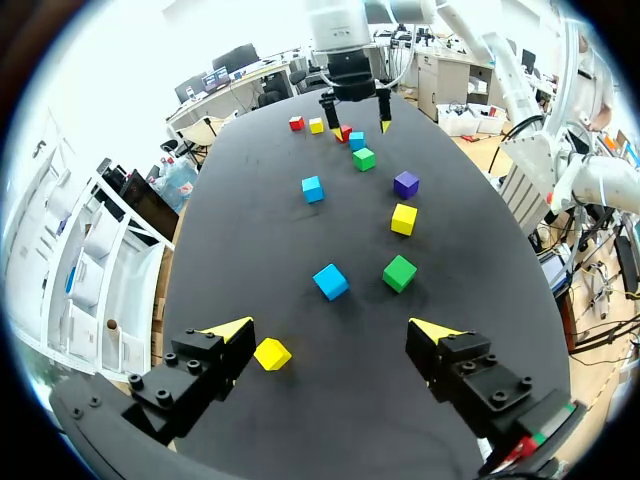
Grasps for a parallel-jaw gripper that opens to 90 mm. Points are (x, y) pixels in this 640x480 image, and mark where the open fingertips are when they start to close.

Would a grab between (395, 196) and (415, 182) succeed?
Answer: Yes

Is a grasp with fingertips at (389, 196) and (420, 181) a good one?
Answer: Yes

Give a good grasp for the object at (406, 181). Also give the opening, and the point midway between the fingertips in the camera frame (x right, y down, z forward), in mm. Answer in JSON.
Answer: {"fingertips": [[383, 186], [427, 191]], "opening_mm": 76, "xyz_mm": [128, -94, 332]}

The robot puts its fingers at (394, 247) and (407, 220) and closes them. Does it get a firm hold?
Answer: No

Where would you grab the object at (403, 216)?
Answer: [[387, 218], [420, 228]]

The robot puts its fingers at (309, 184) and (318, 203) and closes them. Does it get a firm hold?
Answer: Yes

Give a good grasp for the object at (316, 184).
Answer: [[300, 197], [328, 188]]

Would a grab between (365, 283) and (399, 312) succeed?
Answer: No

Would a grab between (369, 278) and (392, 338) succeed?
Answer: No

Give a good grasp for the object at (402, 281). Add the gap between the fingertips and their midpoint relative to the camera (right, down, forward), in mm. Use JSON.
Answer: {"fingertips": [[394, 307], [402, 250]], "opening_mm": 82, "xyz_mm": [90, 42, 262]}

